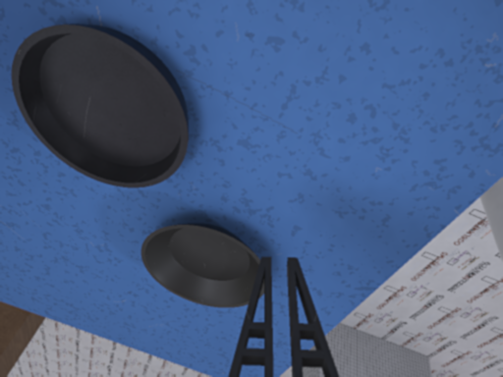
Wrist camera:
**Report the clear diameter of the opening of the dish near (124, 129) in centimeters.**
8.0 centimeters

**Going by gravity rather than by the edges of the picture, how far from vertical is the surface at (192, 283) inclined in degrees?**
44°

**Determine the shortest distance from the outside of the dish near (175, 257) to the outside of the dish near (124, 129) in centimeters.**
2.8 centimeters

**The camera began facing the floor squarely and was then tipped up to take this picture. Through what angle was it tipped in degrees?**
43°

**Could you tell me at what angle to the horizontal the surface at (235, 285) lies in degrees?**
45°

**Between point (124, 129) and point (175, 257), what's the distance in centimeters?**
10.2 centimeters

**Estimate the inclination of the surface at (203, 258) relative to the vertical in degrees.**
90°

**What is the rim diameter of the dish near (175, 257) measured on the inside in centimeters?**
7.8 centimeters

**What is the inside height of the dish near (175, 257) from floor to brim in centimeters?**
1.2 centimeters

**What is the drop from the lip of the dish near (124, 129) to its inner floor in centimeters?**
1.1 centimeters

